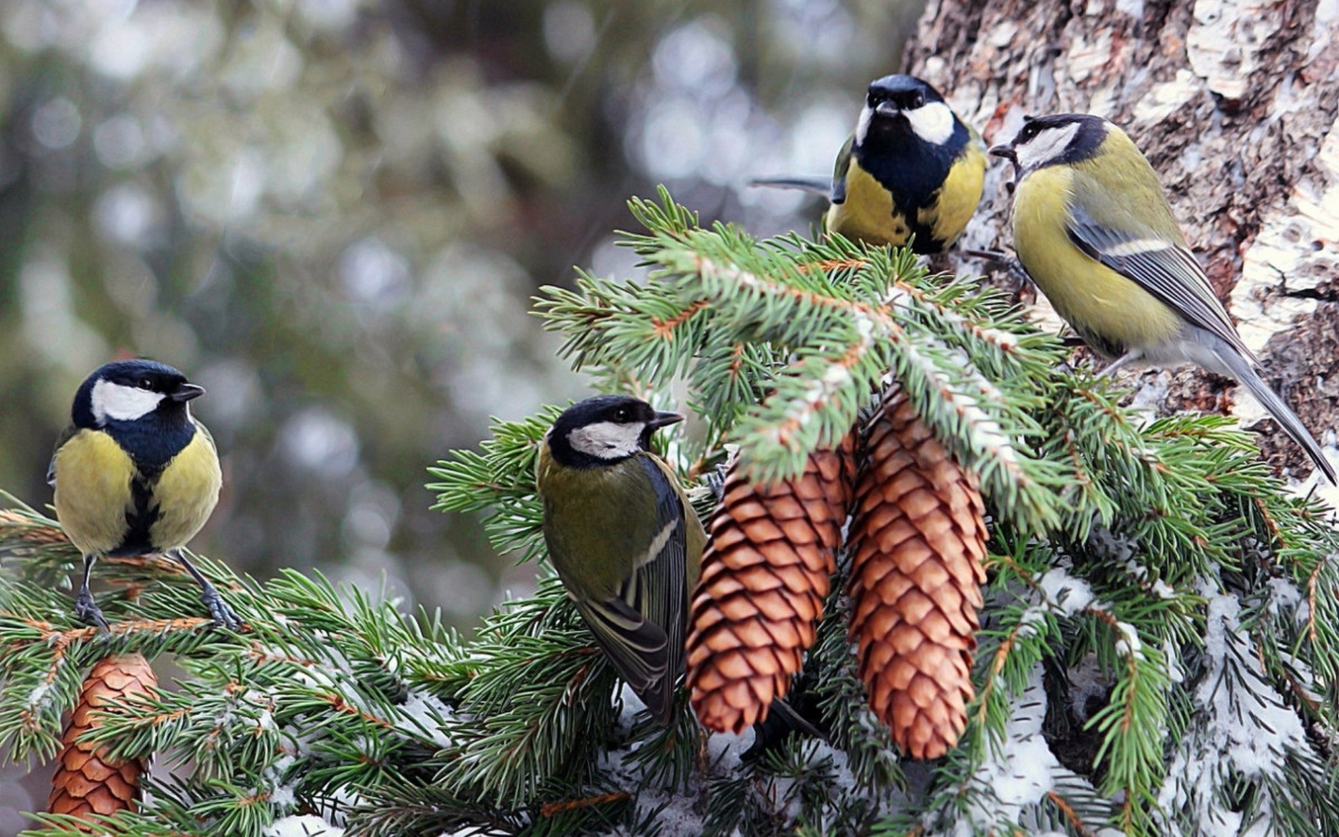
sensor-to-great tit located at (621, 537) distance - 25.4 inches.
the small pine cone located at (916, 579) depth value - 18.8 inches.
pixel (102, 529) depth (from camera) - 25.8 inches.
